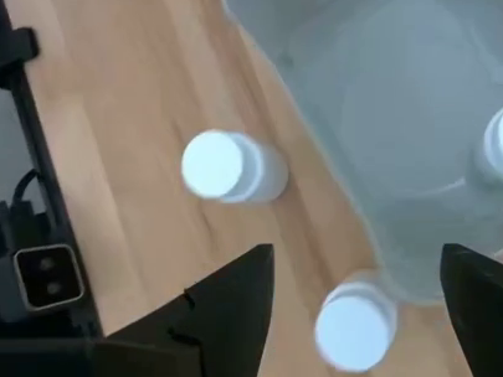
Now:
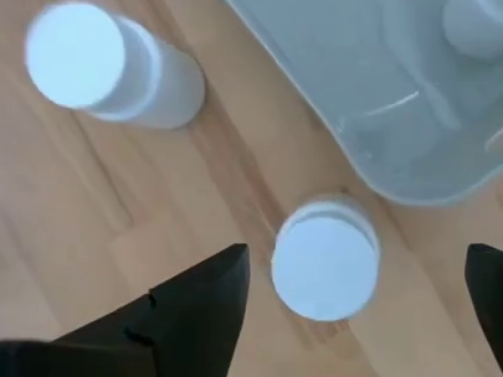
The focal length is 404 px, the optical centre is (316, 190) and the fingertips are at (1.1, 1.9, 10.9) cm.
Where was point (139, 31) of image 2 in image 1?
[251, 146]
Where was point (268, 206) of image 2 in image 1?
[323, 271]
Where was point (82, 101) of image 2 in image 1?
[216, 192]
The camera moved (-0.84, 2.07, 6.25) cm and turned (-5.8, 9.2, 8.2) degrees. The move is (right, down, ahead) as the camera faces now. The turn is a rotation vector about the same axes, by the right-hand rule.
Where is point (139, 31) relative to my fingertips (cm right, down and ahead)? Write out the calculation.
In image 1: (251, 146)
Lens distortion: small
Without the rotation = (251, 146) rotated by (5.8, -9.2, -8.2) degrees = (172, 117)
Disparity in y = 117 - 31 = 86 px
Pixels from centre = 117 - 190 = -73 px
Depth = (focal length * move down - pixels from centre * move ahead) / disparity = (404 * 2.07 - (-73) * 6.25) / 86 = (836.28 - (-456.25)) / 86 = 1292.53 / 86 = 15.0 cm
Right of the camera = (x - centre x) * depth / focal length = (139 - 316) * 15.0 / 404 = -6.6 cm
Down from the camera = (y - centre y) * depth / focal length = (31 - 190) * 15.0 / 404 = -5.9 cm
From the fingertips = (right, down, depth) - fingertips = (-6.6, -5.9, 15.0) - (1.1, 1.9, 10.9) = (-7.7, -7.8, 4.1) cm
Between the fingers? no
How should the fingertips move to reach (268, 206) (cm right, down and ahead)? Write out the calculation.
In image 1: (323, 271)
Lens distortion: small
Without the rotation = (323, 271) rotated by (5.8, -9.2, -8.2) degrees = (267, 233)
Disparity in y = 233 - 206 = 27 px
Pixels from centre = 233 - 190 = 43 px
Depth = (focal length * move down - pixels from centre * move ahead) / disparity = (404 * 2.07 - 43 * 6.25) / 27 = (836.28 - 268.75) / 27 = 567.53 / 27 = 21.0 cm
Right of the camera = (x - centre x) * depth / focal length = (268 - 316) * 21.0 / 404 = -2.5 cm
Down from the camera = (y - centre y) * depth / focal length = (206 - 190) * 21.0 / 404 = 0.8 cm
From the fingertips = (right, down, depth) - fingertips = (-2.5, 0.8, 21.0) - (1.1, 1.9, 10.9) = (-3.6, -1.1, 10.1) cm
Between the fingers? no
